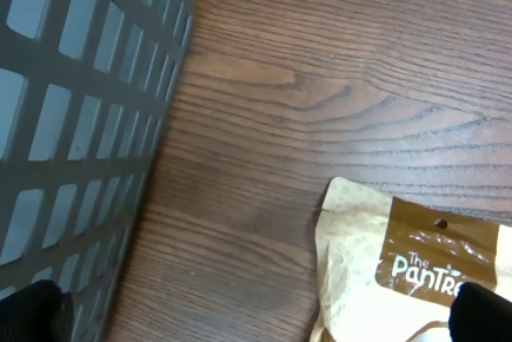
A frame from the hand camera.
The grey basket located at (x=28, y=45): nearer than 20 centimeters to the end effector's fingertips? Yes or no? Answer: Yes.
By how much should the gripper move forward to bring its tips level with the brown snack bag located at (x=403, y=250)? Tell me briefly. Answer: 12.4 centimeters ahead.
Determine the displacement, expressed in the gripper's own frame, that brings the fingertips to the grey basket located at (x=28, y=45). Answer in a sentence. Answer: Move the gripper 6.3 centimeters to the left, 5.6 centimeters up and 4.4 centimeters forward.
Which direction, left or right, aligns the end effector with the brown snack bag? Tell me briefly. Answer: Right, as far as I can tell.
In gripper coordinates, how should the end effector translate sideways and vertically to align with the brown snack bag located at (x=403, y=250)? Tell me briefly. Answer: Move 9.8 centimeters to the right and 8.1 centimeters down.
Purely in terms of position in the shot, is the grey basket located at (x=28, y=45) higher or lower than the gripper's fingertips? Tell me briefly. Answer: In the shot, the grey basket located at (x=28, y=45) appears higher than the gripper's fingertips.
